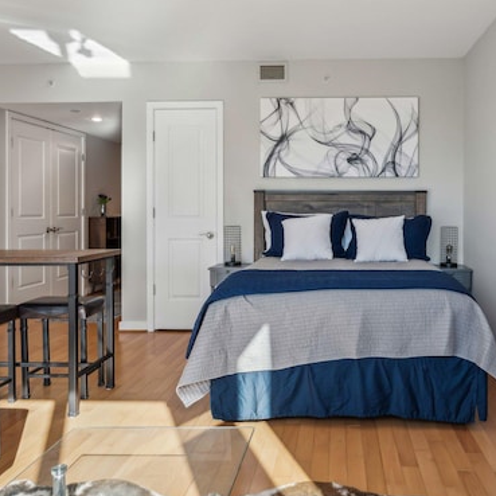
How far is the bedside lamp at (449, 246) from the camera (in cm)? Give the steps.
Endpoints: (449, 225), (449, 266)
Physical span ≈ 38.3 cm
Apparent span = 266 - 225 = 41 px
Focal length ≈ 480 px
Distance from the camera = focal length × physical span / apparent span = 480 × 38.3 / 41 = 448.4 cm
